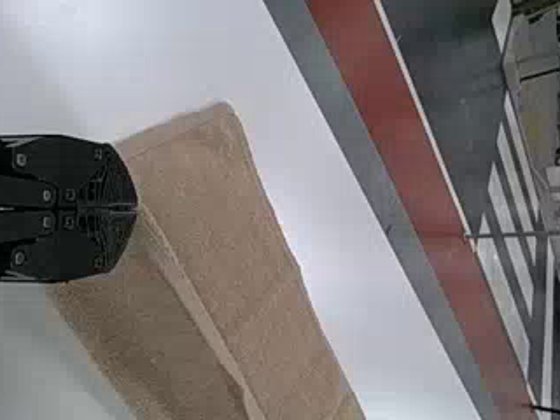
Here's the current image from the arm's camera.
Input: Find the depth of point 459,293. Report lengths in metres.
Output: 3.18 meters
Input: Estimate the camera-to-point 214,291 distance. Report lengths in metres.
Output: 0.34 meters
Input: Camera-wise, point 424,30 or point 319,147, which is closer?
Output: point 319,147
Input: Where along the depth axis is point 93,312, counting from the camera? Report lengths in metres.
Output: 0.26 meters
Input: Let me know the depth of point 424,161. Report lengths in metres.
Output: 2.93 meters
